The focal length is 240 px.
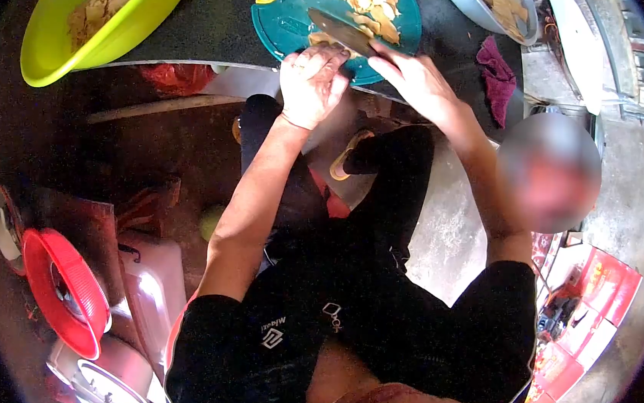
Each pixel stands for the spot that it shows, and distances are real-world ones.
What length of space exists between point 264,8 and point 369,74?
7.76 inches

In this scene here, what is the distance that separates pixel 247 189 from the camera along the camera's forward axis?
329mm

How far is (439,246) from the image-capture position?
1294 mm

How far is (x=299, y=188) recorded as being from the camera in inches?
22.89

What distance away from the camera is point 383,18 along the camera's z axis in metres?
0.29

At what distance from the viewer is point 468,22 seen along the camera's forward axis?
1.059 feet

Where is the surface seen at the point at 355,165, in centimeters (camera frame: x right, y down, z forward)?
(13.7, -14.6, 93.7)

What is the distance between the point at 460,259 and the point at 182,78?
69.06 inches

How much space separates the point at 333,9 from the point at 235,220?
1.179ft

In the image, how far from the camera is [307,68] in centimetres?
27.8

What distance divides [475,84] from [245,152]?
0.54 meters

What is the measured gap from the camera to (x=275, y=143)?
0.34m

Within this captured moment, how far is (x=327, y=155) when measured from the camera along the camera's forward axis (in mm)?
1019

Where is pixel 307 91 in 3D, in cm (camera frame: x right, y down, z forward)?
(-1.9, -14.9, 29.5)

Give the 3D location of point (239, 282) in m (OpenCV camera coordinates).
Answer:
(-0.104, 0.105, 0.276)

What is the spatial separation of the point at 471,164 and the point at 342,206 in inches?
15.91

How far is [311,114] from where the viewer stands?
0.32 meters
